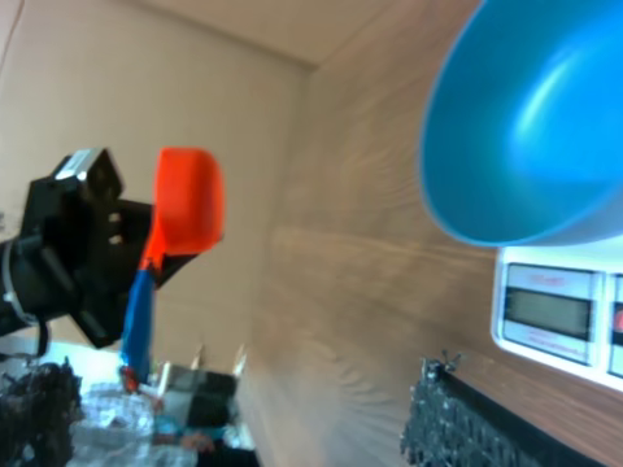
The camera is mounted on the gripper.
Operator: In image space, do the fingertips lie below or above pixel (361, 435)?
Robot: above
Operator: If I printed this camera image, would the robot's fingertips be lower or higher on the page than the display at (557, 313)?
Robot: lower
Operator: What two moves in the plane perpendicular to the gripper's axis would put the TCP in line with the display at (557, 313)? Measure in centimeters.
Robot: right by 19 centimeters and down by 8 centimeters
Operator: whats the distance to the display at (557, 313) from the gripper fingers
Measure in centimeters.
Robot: about 25 centimeters
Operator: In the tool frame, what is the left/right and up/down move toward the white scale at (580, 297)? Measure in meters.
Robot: right by 0.19 meters and down by 0.07 meters
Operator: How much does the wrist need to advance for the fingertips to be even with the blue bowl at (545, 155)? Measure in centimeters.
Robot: about 20 centimeters
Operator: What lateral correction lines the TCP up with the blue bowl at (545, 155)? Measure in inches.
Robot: right by 8 inches
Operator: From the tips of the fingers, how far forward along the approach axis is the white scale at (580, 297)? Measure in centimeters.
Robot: about 14 centimeters
